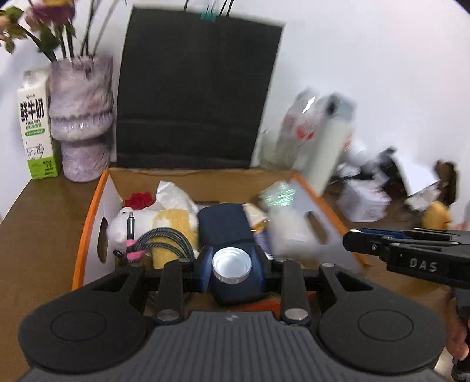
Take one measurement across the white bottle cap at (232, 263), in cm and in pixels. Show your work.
Real span ≈ 2.3 cm
Opposite edges: (232, 247), (232, 284)
Apparent span = 284 - 247 = 37 px
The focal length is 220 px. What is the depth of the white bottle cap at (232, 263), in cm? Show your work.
Distance = focal length × real span / apparent span = 220 × 2.3 / 37 = 13.7 cm
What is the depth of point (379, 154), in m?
0.568
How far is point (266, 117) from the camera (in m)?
0.481
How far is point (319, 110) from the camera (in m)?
0.441
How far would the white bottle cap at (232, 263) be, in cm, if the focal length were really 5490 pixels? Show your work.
Distance = focal length × real span / apparent span = 5490 × 2.3 / 37 = 341.3 cm
